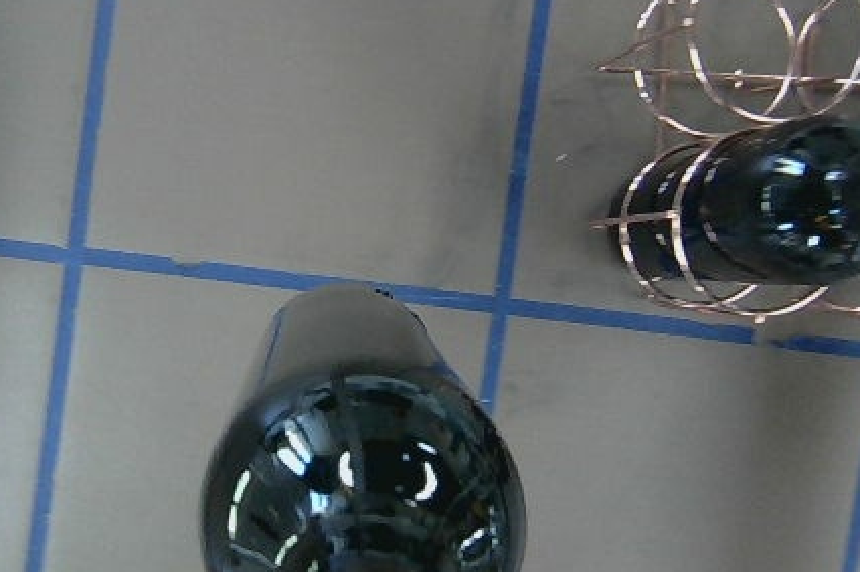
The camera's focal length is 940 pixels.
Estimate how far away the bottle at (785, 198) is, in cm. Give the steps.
Physical size: about 6.7 cm
Edge pixels: (785, 124), (785, 283)
Size in the image = 283 - 124 = 159 px
Depth = focal length * physical size / size in the image = 940 * 6.7 / 159 = 39.6 cm
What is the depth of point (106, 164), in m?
0.524
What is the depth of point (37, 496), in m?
0.533
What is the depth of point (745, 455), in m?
0.558
